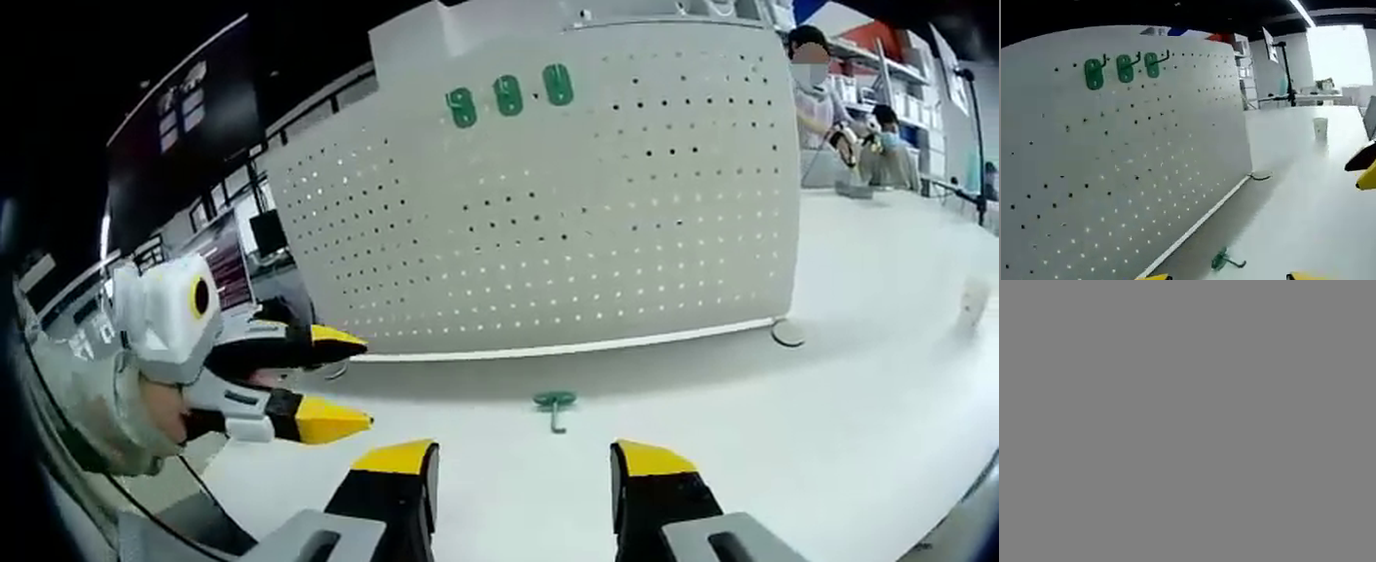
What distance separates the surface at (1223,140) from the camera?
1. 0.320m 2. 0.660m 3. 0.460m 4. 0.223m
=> 3
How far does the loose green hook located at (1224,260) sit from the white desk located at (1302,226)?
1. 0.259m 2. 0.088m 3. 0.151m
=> 3
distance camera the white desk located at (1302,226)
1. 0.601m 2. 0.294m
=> 2
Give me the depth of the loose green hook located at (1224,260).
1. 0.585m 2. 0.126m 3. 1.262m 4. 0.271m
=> 4
